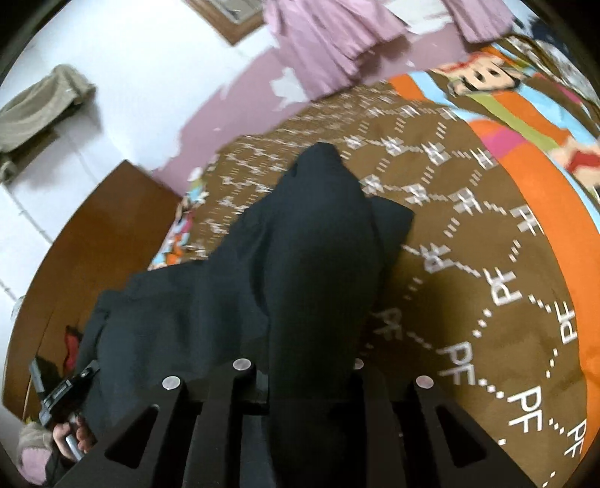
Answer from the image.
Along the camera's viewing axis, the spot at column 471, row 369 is 4 in out.
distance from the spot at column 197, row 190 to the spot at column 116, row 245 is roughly 20 in
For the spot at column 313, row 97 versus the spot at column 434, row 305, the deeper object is the spot at column 313, row 97.
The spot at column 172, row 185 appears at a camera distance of 48 in.
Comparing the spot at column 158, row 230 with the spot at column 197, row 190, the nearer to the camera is the spot at column 197, row 190.
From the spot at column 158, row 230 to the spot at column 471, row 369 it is 51 in.
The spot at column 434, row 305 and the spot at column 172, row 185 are 57 in apart.
